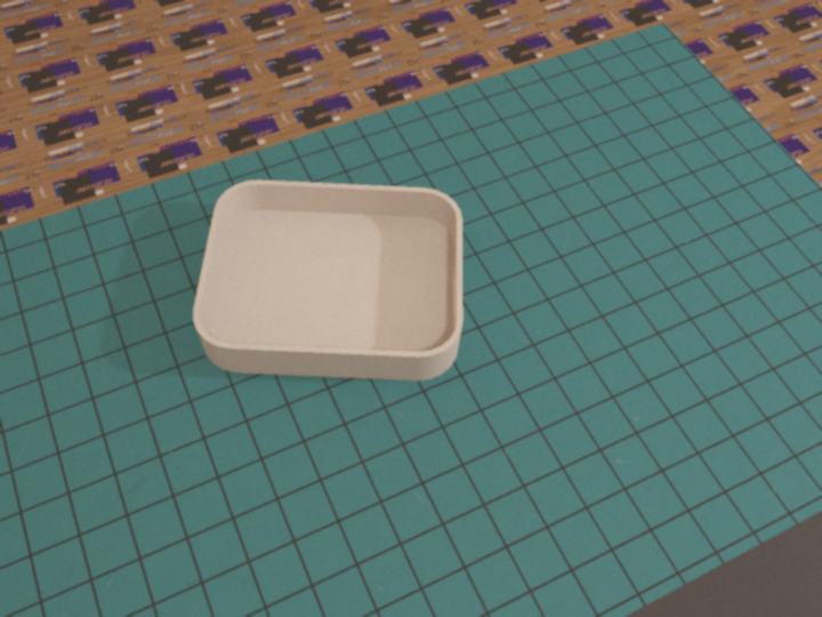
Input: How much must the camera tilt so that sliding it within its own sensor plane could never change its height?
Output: 32 deg
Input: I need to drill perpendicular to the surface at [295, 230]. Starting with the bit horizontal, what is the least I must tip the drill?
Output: 90 deg
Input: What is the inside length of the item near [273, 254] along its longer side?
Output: 11.5 cm
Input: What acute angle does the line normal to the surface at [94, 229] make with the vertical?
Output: 0 deg
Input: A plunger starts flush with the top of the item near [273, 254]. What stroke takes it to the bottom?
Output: 2.0 cm
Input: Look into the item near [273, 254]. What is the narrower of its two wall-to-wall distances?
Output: 9.1 cm
